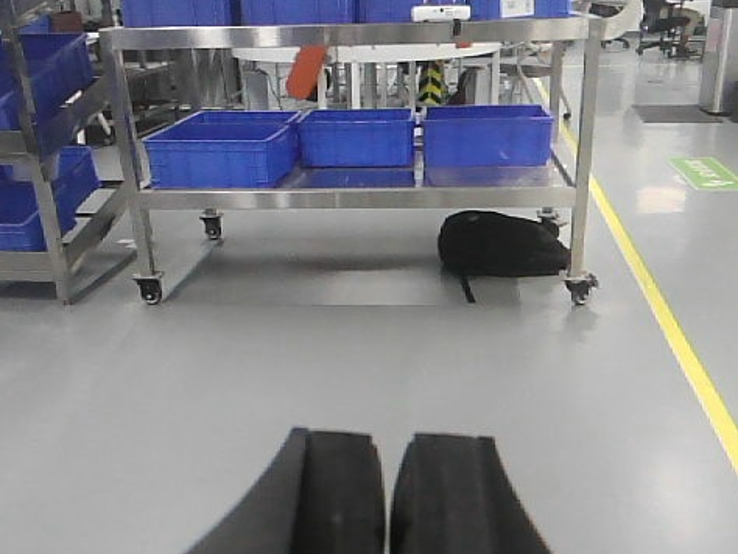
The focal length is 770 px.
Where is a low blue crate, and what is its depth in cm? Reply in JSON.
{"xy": [273, 0], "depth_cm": 207.2}
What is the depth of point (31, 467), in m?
1.708
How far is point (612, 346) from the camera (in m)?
2.231
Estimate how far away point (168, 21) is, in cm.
221.4
